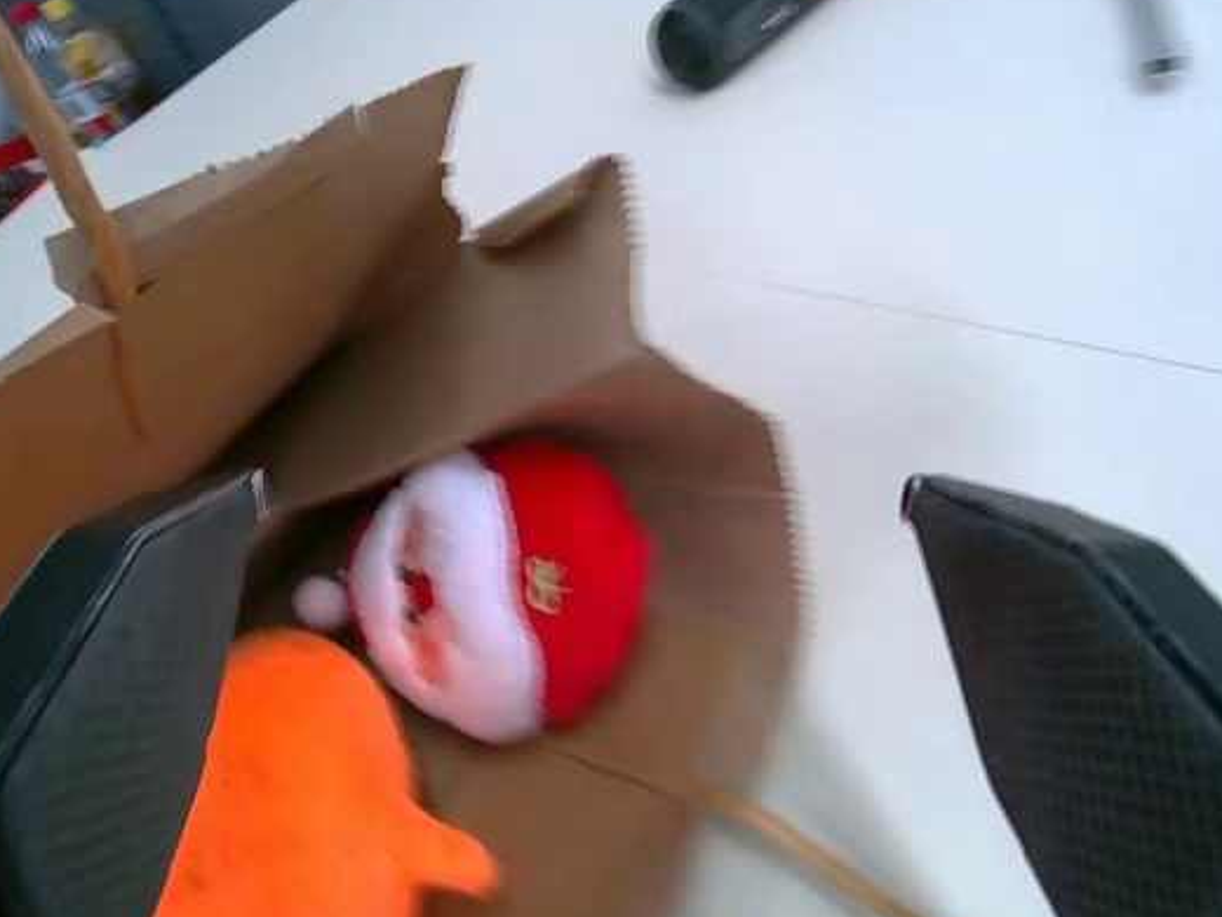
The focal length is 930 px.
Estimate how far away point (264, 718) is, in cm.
16.6
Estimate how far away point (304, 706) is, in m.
0.17
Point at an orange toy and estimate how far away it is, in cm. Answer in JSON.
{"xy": [309, 852], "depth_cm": 15.4}
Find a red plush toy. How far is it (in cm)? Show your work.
Position in the image: (497, 574)
Edge pixels: (402, 692), (608, 476)
Size in pixels = √((608 - 402)² + (692 - 476)²) = 298 px
Real size ≈ 6.3 cm
Distance from the camera = focal length × real size / size in pixels = 930 × 6.3 / 298 = 19.7 cm
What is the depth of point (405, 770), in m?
0.17
